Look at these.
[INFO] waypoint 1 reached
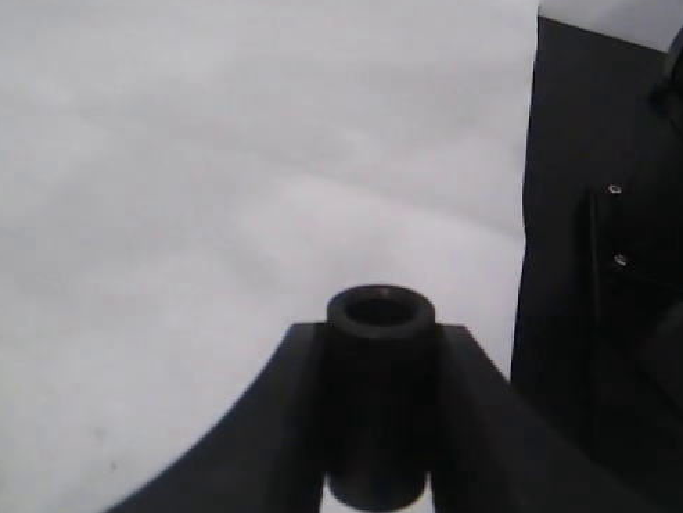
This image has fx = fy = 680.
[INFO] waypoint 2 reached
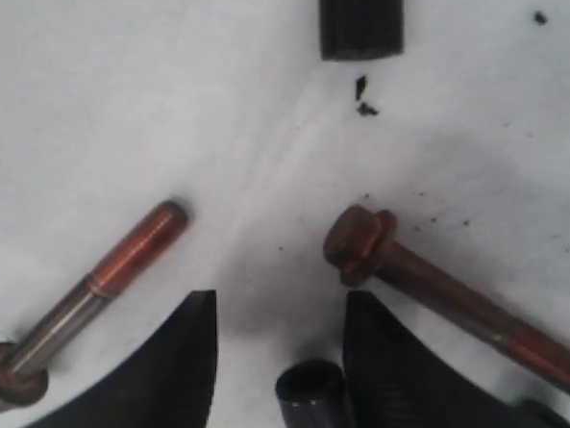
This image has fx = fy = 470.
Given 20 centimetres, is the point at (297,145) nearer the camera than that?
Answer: Yes
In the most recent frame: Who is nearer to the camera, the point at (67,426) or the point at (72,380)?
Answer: The point at (67,426)
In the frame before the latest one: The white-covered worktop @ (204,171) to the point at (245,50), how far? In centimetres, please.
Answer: 14.8 centimetres
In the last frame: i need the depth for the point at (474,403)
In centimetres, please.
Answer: 7.2 centimetres
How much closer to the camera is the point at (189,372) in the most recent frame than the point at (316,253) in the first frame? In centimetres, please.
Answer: 34.6 centimetres
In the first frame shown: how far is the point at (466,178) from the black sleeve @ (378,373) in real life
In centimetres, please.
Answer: 41.8 centimetres
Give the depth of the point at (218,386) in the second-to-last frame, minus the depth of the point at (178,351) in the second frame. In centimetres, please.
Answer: 27.5 centimetres
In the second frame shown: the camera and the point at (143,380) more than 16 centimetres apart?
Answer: No
